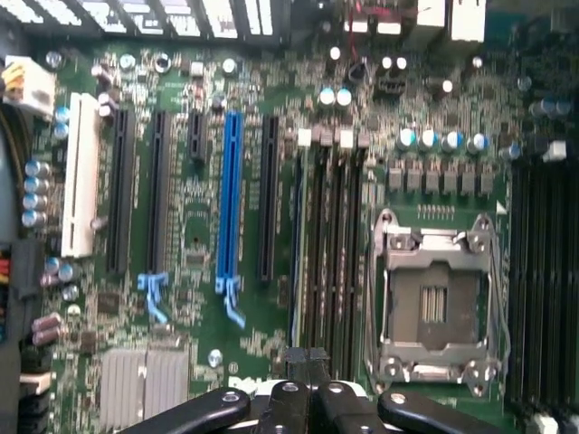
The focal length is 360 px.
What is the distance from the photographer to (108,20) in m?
0.19

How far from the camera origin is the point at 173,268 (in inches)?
7.89

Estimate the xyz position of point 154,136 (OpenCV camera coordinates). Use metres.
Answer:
(-0.074, -0.046, 0.195)

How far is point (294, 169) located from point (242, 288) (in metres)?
0.07

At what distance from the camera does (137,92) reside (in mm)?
202

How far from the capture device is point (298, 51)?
0.20 m

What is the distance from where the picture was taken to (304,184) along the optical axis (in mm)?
190

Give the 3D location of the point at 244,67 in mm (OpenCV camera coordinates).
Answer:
(-25, -88, 204)

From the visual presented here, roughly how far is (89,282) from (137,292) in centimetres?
2.8

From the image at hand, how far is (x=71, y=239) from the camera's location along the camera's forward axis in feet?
0.61

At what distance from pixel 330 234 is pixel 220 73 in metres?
0.11

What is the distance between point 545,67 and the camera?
20.7 cm

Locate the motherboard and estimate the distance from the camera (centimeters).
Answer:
(190,226), 20.1 centimeters

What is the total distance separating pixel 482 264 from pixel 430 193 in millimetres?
48

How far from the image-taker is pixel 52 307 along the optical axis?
0.20 metres
